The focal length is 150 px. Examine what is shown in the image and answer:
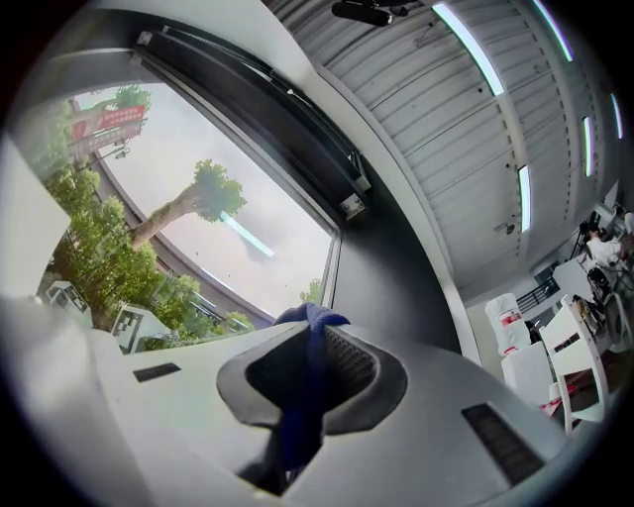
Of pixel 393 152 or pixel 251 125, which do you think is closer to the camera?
pixel 251 125

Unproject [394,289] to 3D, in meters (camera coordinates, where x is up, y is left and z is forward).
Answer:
(-0.036, -0.072, 0.132)

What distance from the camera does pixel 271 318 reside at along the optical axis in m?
0.147

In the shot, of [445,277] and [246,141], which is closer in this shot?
[246,141]

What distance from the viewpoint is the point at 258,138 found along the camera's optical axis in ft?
0.714

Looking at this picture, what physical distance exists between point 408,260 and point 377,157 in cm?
192.0

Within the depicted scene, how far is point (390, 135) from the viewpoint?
1477 millimetres

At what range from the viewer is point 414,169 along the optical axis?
166.0 cm

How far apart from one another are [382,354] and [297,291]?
13.9cm

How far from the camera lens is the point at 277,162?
0.240m

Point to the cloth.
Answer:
(300, 402)

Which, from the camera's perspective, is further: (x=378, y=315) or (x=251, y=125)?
(x=251, y=125)

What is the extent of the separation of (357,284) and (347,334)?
93 millimetres

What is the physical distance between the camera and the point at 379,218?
0.740 feet

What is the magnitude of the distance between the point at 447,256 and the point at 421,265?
2986 mm

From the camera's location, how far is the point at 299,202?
277 millimetres

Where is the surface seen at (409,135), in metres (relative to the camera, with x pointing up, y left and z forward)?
(1.455, -1.116, 1.403)

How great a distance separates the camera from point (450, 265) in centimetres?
233.6
